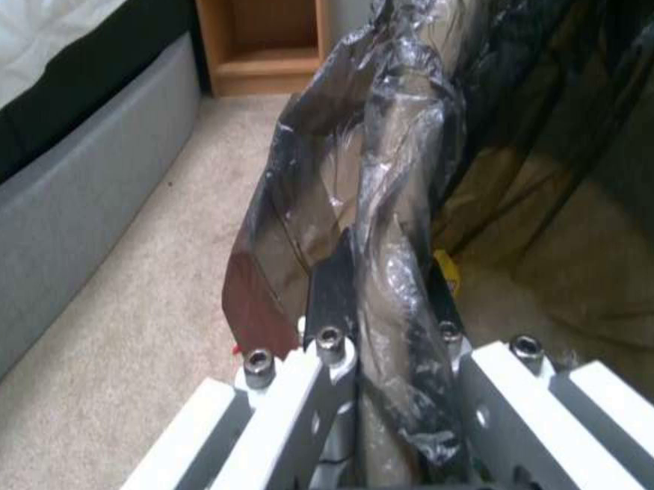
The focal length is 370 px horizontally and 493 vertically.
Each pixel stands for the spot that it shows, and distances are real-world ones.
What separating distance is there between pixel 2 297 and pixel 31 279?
0.045 m

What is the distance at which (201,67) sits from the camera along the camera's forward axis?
121.9cm

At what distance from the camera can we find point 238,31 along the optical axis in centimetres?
134.5

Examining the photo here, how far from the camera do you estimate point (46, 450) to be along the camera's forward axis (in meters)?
0.487

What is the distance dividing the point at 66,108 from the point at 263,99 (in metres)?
0.631

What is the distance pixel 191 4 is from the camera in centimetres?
109.7

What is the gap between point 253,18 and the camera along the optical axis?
132.1 cm

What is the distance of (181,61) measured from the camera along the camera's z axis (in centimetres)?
101.3

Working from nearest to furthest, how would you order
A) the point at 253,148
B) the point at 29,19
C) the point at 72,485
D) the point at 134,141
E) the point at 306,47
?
the point at 72,485
the point at 29,19
the point at 134,141
the point at 253,148
the point at 306,47

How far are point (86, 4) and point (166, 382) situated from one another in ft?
1.727

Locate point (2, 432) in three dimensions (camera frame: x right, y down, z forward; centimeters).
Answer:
(-44.1, 19.1, 50.5)

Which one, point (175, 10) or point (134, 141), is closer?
point (134, 141)

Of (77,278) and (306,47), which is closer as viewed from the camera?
(77,278)

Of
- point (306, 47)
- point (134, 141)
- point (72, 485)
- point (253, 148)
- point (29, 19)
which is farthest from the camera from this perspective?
point (306, 47)

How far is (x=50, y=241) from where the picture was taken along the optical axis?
61.3 centimetres

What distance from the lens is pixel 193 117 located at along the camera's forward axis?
3.595 ft

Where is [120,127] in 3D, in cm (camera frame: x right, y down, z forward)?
(-43.0, -18.3, 76.5)

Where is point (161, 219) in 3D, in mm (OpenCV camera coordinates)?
(-365, -42, 809)

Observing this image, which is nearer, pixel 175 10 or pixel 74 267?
pixel 74 267

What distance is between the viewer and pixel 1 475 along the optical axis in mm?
469

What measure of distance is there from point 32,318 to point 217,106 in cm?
74.7

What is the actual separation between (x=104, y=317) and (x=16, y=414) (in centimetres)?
15.1

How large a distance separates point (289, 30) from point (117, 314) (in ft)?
3.268
